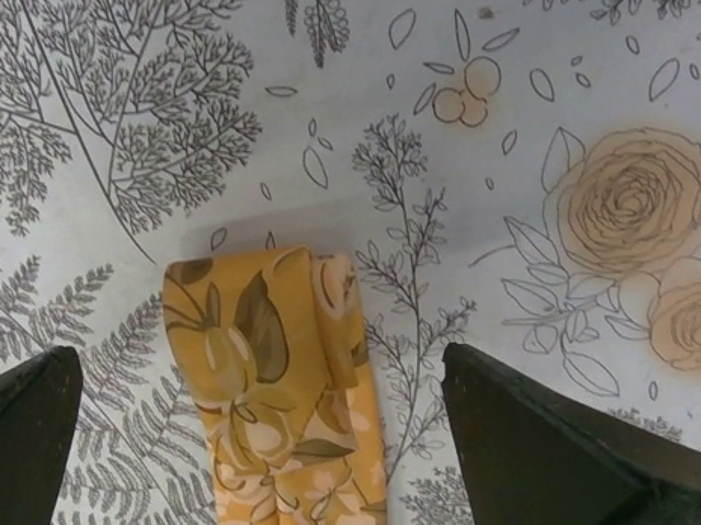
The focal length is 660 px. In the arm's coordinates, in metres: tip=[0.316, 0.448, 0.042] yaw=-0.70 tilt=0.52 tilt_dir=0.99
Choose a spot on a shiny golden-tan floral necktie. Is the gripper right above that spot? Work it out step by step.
Shiny golden-tan floral necktie: at (263, 313)
Where the gripper would land: (259, 356)
Offset right in the picture: about 0.001 m
Offset up in the picture: about 0.010 m
Picture right, in the arm's axes = (cos(yaw), sin(yaw)) = (cos(-0.70), sin(-0.70)) = (0.765, -0.644)
Picture up, in the arm's axes = (-sin(yaw), cos(yaw)) = (0.644, 0.765)
Move = offset right * picture right + offset up * picture up = 0.001 * (0.765, -0.644) + 0.010 * (0.644, 0.765) = (0.007, 0.007) m
Target = tip + move = (0.316, 0.448) + (0.007, 0.007) = (0.323, 0.455) m
Distance to move = sqrt(0.007^2 + 0.007^2) = 0.010 m
Lined up (within 0.02 m)? 0.010 < 0.02, so yes
